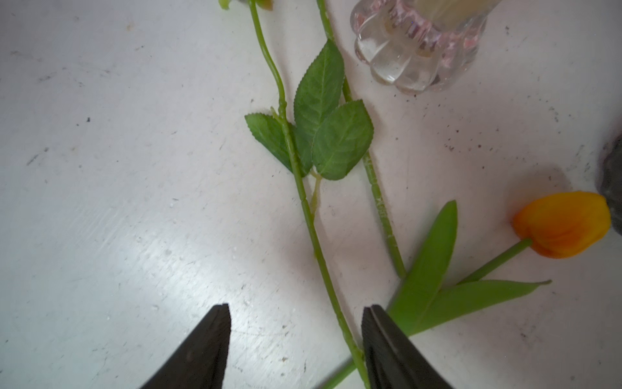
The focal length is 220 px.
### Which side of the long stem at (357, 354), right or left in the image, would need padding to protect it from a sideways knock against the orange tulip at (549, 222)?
right

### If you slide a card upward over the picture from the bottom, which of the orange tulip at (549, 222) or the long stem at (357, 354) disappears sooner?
the long stem

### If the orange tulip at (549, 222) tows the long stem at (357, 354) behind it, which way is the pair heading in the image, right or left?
right

